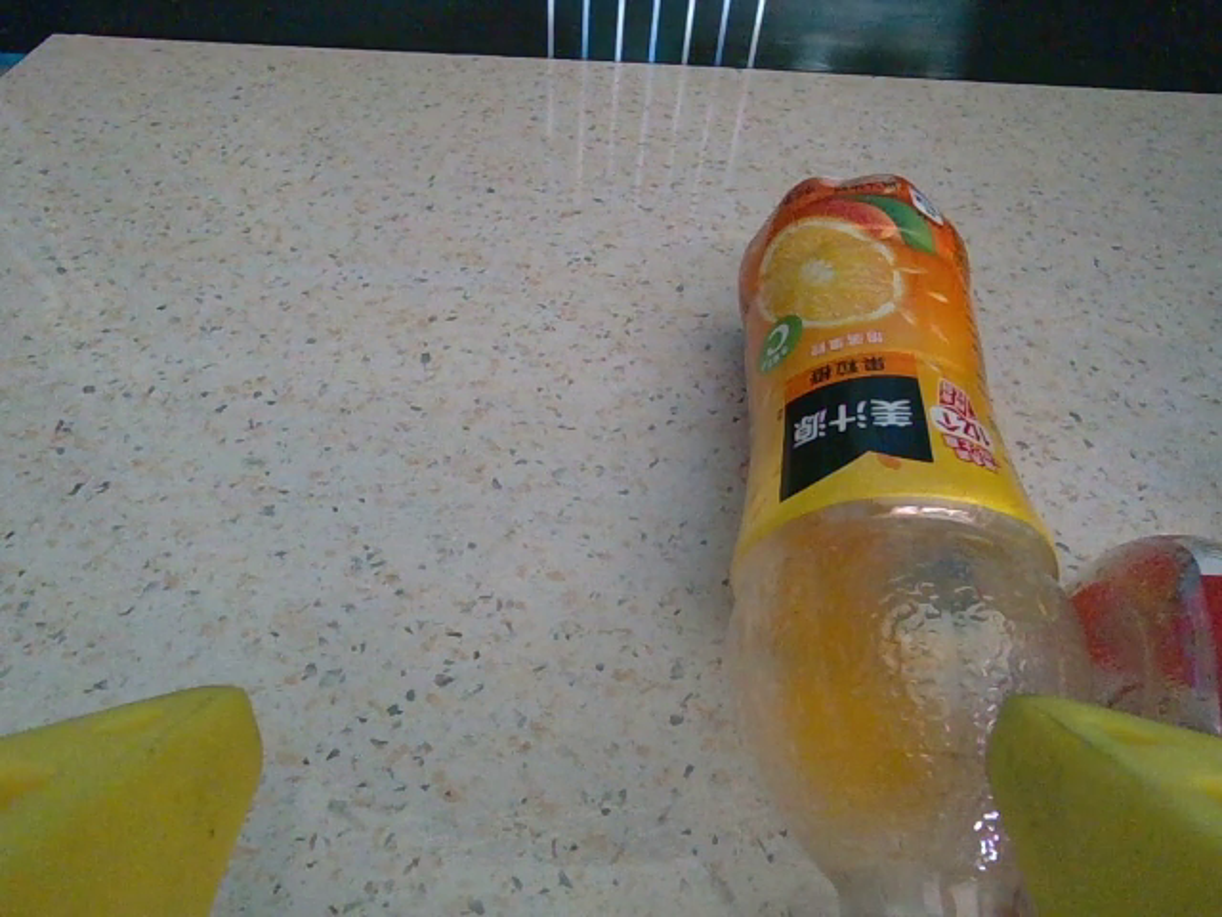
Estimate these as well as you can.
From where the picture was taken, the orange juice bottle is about 129 mm away.
